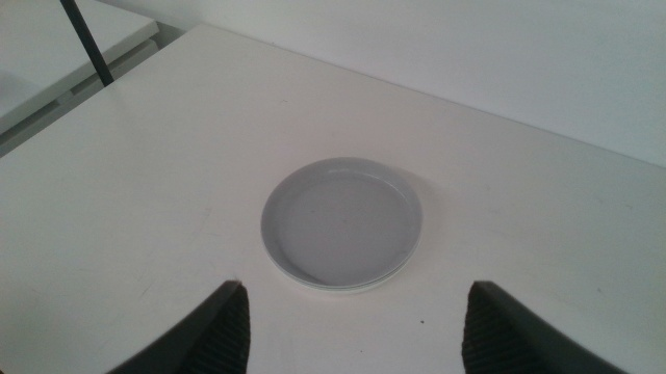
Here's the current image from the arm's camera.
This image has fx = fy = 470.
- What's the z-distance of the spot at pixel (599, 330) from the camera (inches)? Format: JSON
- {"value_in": 17.5}
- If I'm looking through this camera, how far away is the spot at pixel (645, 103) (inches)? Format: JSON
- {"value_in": 21.5}
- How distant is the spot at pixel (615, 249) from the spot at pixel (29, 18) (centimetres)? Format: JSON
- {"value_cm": 111.2}
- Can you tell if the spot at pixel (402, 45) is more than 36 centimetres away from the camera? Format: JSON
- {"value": true}
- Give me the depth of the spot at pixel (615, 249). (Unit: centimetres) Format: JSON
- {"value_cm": 50.1}
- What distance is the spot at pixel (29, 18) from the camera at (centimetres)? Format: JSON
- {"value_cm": 96.9}
